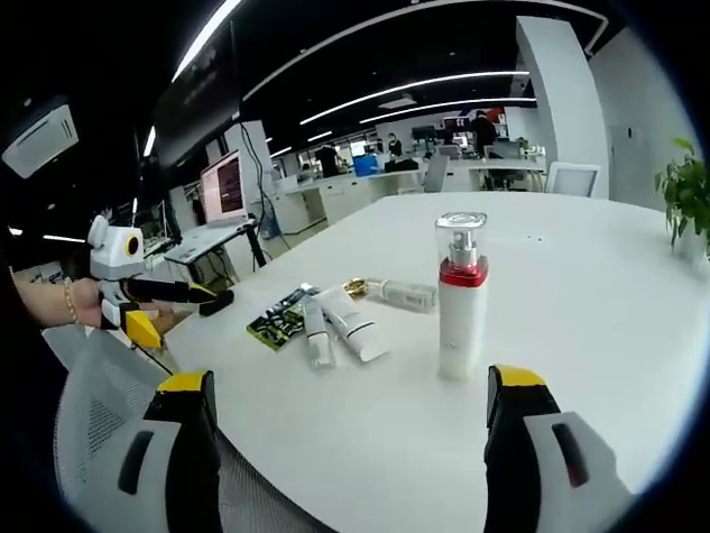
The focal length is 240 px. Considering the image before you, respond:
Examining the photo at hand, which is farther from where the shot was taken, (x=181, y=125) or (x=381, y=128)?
(x=381, y=128)

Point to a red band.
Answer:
(462,274)

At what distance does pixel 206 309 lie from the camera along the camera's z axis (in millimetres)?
476

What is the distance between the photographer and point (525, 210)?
0.62 metres

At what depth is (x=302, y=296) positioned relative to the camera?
45.5 centimetres

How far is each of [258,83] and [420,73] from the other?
3076mm

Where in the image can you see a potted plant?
(691,187)

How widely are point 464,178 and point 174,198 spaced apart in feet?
18.59

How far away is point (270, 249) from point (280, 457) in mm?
3608

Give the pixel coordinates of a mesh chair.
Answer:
[97, 392]

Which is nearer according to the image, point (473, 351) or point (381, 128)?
point (473, 351)

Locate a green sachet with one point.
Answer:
[277,320]

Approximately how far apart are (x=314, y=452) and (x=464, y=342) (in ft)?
0.58

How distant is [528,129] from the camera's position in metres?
4.00

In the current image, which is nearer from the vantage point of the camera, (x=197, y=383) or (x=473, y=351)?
(x=197, y=383)

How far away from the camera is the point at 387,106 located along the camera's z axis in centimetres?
509.9

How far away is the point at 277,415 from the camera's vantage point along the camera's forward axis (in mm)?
221

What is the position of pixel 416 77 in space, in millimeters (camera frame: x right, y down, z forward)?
(1296, -3908, 3633)

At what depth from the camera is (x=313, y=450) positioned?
17.7 centimetres

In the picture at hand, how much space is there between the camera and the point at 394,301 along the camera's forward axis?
36.7 centimetres

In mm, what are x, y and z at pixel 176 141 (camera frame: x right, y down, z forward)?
(-651, -459, 592)
